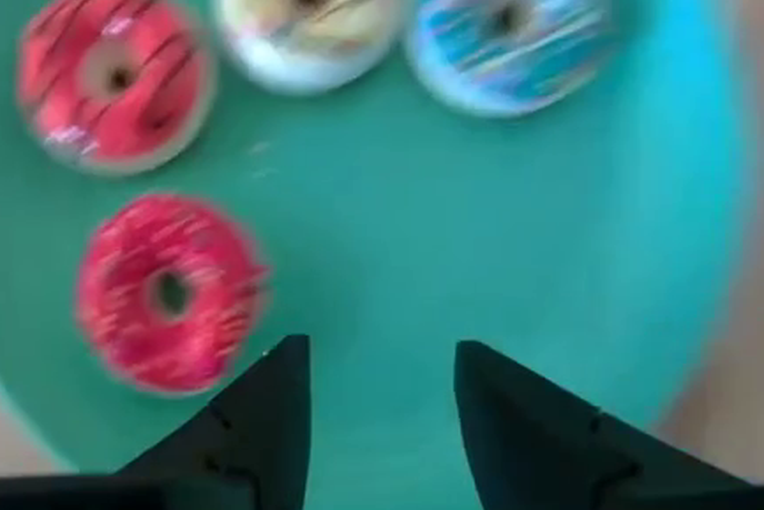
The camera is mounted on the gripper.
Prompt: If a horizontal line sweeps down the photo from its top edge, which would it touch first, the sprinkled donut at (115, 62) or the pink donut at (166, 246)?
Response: The sprinkled donut

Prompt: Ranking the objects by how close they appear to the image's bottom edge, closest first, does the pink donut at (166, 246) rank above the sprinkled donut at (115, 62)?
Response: Yes

